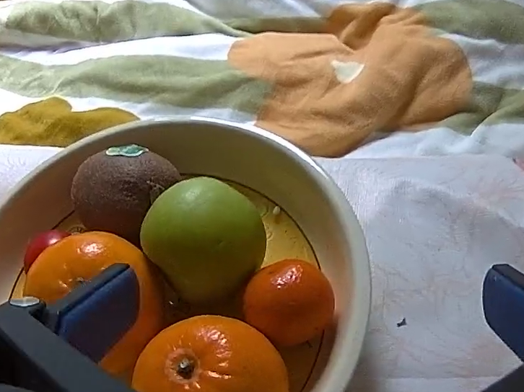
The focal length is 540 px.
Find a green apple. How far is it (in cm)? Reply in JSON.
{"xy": [204, 233], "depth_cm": 20.7}
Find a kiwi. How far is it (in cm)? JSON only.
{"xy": [116, 184], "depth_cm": 24.0}
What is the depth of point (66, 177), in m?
0.272
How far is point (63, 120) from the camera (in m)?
0.614
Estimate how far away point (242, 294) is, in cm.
21.3
